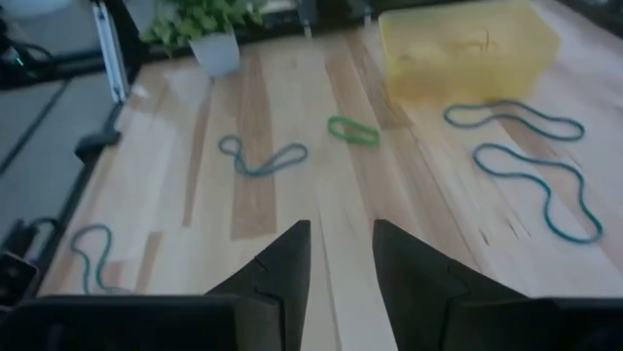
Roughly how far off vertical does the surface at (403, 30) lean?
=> Around 7 degrees
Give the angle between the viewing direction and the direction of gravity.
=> Around 41 degrees
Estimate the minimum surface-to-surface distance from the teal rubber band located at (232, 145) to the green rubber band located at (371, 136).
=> Around 3.9 cm
